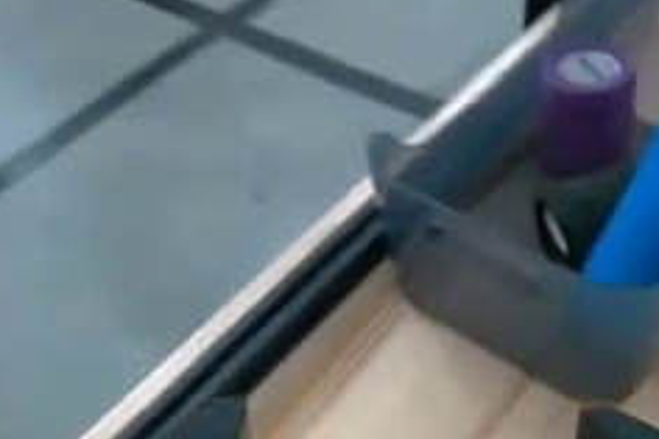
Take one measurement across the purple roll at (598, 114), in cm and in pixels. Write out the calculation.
Physical size ≈ 4.6 cm
Edges: (540, 114), (635, 114)
Size in pixels = 635 - 540 = 95 px
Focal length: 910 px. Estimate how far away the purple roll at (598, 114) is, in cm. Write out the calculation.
Distance from the camera = focal length · physical size / size in pixels = 910 · 4.6 / 95 = 44.1 cm
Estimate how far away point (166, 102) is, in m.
2.036
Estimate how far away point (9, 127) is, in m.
2.045
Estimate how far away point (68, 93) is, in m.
2.106
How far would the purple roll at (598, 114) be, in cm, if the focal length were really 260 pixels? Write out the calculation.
Distance from the camera = focal length · physical size / size in pixels = 260 · 4.6 / 95 = 12.6 cm
